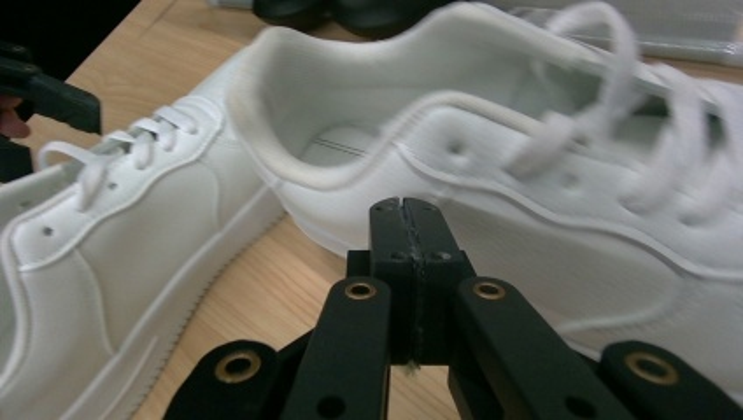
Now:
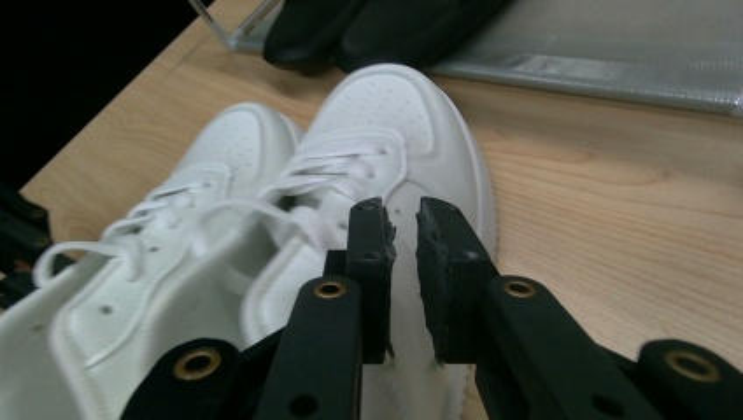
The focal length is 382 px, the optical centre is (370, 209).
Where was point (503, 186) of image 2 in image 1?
hidden
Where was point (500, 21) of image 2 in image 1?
out of view
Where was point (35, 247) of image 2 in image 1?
moved
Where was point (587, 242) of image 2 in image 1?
hidden
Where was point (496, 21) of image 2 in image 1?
out of view
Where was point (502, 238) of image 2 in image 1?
hidden
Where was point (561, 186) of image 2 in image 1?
hidden
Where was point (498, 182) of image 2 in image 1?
hidden
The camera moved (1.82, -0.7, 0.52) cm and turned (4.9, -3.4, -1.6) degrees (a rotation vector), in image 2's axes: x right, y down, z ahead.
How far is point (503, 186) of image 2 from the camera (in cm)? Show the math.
Same point in image 1: hidden, so can't triangulate
Depth ≈ 20.8 cm
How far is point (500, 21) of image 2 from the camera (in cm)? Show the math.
Same point in image 1: out of view, so can't triangulate
Depth ≈ 27.4 cm
